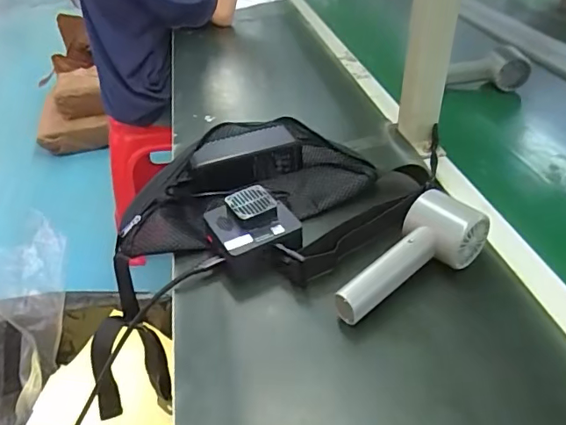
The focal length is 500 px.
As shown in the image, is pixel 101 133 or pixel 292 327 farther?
pixel 101 133

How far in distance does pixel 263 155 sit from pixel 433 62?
23.3 cm

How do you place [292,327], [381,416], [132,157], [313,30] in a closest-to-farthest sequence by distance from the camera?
[381,416]
[292,327]
[313,30]
[132,157]

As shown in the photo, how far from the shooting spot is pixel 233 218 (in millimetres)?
484

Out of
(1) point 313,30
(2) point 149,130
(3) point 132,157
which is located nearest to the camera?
(1) point 313,30

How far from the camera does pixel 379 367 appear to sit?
37.7 cm

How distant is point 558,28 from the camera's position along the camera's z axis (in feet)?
4.120

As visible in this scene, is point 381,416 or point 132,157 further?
point 132,157

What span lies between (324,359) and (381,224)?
0.159 m

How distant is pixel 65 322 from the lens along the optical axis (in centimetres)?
78.5

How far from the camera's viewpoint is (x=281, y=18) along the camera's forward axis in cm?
114.3

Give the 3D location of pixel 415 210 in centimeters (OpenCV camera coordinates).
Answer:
(12.1, -0.2, 45.4)

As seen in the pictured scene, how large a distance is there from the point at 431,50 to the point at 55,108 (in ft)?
6.782

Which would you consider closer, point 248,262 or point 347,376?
point 347,376

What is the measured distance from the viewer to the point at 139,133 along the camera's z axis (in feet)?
4.579

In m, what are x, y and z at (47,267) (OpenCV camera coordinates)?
(-0.361, 0.084, 0.754)

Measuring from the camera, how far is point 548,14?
130.2 cm

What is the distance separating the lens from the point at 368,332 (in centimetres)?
40.6

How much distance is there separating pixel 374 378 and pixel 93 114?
2.137 m

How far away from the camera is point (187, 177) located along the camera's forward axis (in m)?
0.581

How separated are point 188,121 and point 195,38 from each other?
43.1cm

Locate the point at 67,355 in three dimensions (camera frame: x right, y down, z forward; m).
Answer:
(-0.355, 0.234, 0.808)

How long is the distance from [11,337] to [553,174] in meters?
0.792
